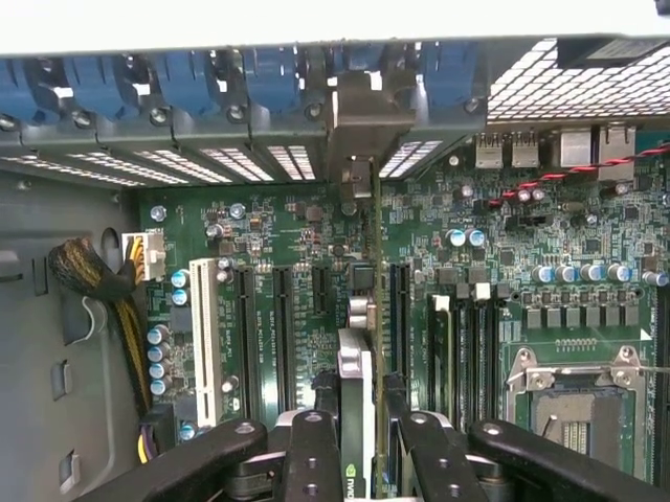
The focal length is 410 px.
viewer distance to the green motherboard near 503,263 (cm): 21.6
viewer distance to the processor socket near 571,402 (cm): 22.0
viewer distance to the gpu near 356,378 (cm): 13.1
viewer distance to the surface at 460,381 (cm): 21.8
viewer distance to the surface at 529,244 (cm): 21.6
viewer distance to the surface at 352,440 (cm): 13.0
